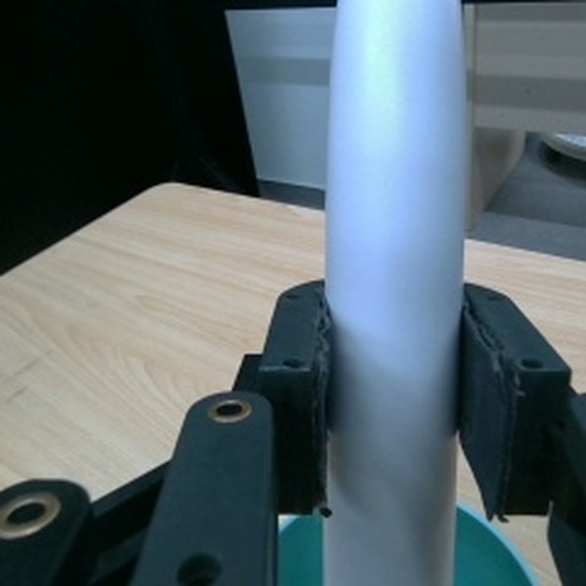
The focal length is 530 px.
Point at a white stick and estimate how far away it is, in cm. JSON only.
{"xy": [396, 189], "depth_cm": 8.5}
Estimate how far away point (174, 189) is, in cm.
61.9
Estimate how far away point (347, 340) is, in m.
0.090
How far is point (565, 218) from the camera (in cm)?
159.4
